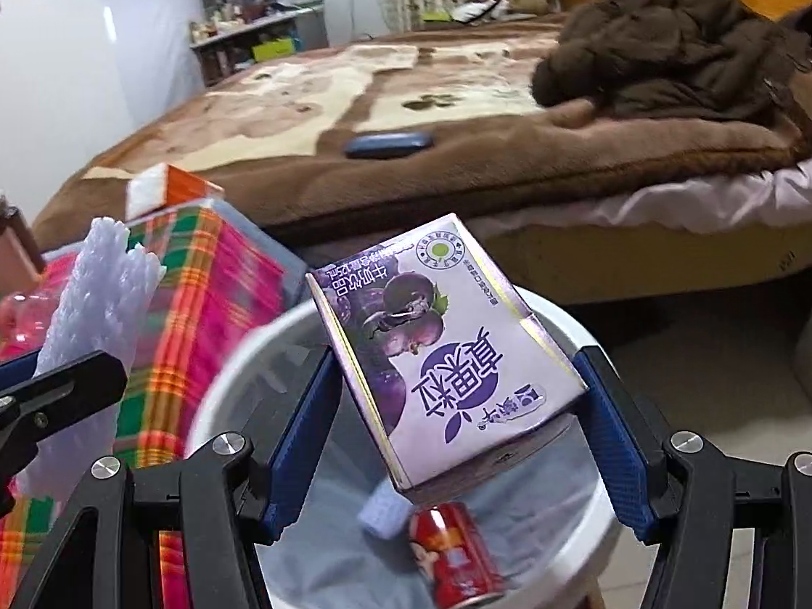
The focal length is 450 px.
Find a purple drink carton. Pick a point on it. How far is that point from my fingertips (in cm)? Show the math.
Where the fingertips would meet: at (452, 369), depth ≈ 12.9 cm
Purple drink carton: at (448, 350), depth ≈ 10.8 cm
Forward = object depth - fingertip depth = 10.8 - 12.9 = -2.1 cm
Right of the fingertips ≈ -0.1 cm
Down from the fingertips ≈ -1.1 cm
Total distance = √(forward² + right² + down²) = √((-2.1)² + (-0.1)² + (-1.1)²) = 2.4 cm
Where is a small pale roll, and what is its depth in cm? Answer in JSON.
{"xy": [384, 514], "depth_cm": 27.0}
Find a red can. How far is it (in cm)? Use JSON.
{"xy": [458, 557], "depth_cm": 24.6}
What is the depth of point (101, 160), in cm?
85.6
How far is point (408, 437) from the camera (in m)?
0.09
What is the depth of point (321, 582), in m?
0.20
